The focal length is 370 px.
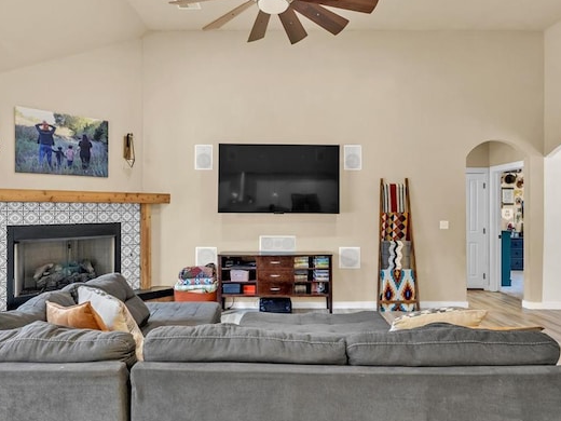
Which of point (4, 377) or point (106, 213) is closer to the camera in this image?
point (4, 377)

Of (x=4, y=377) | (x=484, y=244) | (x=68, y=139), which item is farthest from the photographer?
(x=484, y=244)

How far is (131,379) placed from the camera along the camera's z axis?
1394 mm

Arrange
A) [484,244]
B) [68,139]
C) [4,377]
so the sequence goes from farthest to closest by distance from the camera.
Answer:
[484,244], [68,139], [4,377]

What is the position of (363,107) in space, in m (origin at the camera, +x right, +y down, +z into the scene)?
(1.11, -1.39, 5.04)

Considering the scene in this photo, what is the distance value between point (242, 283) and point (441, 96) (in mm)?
3633

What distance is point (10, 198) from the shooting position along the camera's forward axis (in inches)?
148

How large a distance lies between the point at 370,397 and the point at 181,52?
4947 mm

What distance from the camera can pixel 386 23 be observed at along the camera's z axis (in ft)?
15.8

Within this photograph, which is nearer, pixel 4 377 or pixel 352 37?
pixel 4 377

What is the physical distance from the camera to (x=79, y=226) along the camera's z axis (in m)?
4.40

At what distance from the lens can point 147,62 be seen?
16.7ft

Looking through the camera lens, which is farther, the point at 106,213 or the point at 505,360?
the point at 106,213

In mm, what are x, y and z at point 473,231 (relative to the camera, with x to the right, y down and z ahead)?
(3209, 351, 6214)

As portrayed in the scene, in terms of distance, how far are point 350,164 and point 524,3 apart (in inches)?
107

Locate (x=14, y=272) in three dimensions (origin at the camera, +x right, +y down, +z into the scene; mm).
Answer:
(-2771, 647, 3911)

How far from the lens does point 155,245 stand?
16.7ft

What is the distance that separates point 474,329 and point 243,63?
4.50 metres

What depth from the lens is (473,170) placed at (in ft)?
20.4

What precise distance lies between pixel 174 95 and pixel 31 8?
184 cm

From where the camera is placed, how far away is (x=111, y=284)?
114 inches

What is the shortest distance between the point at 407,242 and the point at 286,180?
178 cm

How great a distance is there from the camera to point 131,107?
16.4 ft
